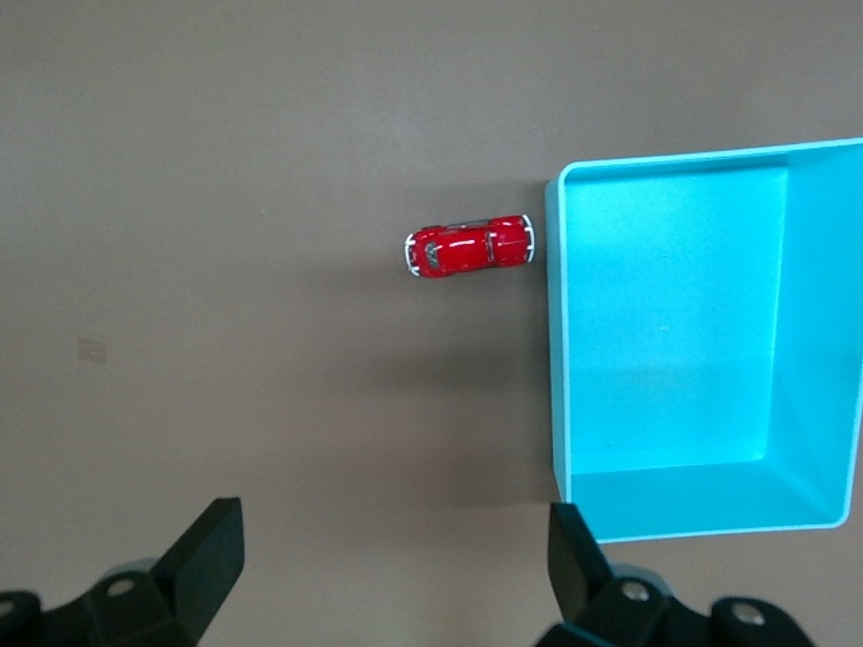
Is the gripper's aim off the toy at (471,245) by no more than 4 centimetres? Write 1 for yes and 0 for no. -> 0
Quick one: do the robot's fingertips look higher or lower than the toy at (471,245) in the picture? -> In the picture, the robot's fingertips appear lower than the toy at (471,245).
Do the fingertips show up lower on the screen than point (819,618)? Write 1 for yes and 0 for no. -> 0.
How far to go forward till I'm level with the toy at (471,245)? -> Still 11.9 inches.
